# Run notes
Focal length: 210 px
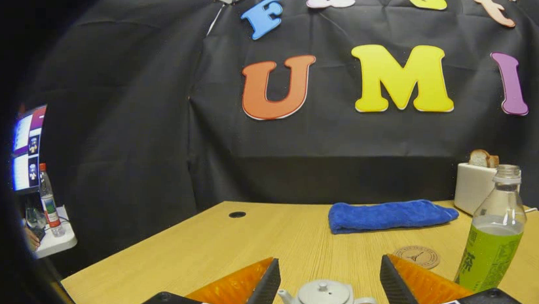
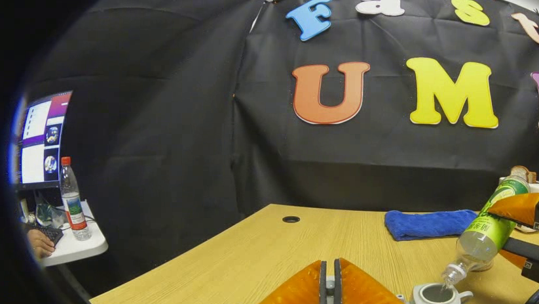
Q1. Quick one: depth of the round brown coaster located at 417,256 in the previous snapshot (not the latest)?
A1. 247 mm

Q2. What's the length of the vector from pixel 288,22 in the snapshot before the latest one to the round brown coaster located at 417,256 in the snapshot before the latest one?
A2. 1077 mm

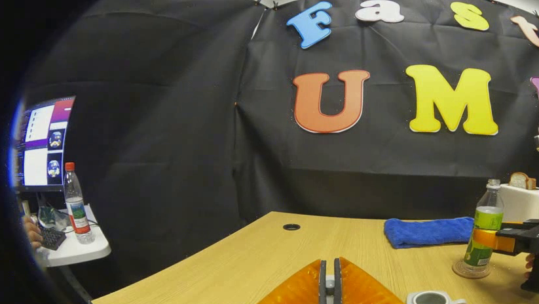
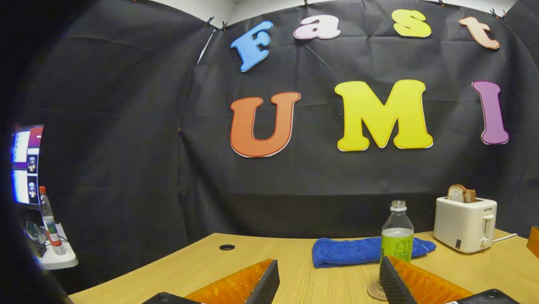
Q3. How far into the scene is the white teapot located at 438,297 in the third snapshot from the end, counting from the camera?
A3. 115 mm

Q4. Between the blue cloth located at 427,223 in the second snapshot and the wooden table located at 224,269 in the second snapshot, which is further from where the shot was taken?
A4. the blue cloth

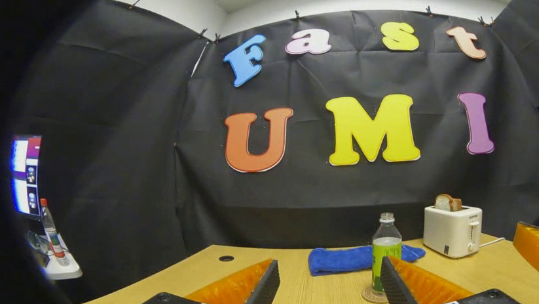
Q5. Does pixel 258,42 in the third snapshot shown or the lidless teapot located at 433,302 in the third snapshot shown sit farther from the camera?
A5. pixel 258,42 in the third snapshot shown

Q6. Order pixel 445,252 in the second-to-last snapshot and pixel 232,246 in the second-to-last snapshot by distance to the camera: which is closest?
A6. pixel 445,252 in the second-to-last snapshot

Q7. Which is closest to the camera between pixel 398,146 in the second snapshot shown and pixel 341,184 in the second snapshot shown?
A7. pixel 398,146 in the second snapshot shown

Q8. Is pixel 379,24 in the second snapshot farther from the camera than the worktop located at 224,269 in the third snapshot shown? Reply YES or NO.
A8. YES

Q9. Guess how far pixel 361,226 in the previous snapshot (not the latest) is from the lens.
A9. 613 mm

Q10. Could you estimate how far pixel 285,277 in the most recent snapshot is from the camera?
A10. 454 mm

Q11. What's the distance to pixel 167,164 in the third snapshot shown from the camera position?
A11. 718 mm

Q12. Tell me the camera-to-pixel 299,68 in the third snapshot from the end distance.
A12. 869 mm

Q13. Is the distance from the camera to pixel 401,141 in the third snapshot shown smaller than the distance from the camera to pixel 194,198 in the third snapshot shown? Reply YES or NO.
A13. YES

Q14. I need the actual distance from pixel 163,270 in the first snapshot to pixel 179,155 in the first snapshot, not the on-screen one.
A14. 657 mm

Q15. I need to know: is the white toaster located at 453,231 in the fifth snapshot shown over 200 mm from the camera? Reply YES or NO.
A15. YES

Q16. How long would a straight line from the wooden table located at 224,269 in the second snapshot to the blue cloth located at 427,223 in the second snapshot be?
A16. 504 mm

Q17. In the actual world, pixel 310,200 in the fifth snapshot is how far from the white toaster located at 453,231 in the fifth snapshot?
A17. 492 mm

